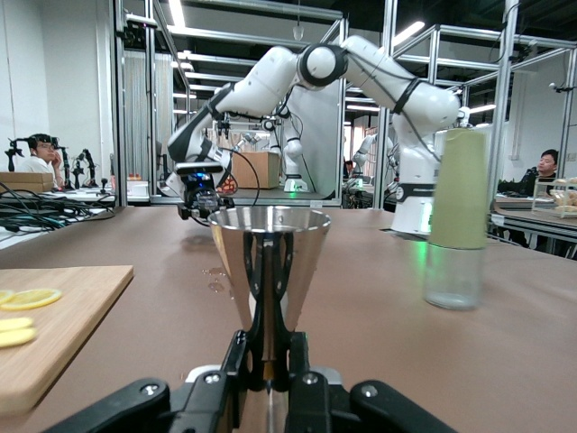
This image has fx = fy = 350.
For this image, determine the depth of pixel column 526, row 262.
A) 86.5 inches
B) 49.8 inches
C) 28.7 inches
C) 28.7 inches

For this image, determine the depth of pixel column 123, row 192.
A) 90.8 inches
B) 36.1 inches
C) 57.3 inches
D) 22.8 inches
C) 57.3 inches

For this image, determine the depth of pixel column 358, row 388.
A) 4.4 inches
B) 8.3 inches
A) 4.4 inches

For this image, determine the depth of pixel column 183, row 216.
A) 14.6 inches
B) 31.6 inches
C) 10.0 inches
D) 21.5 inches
B) 31.6 inches

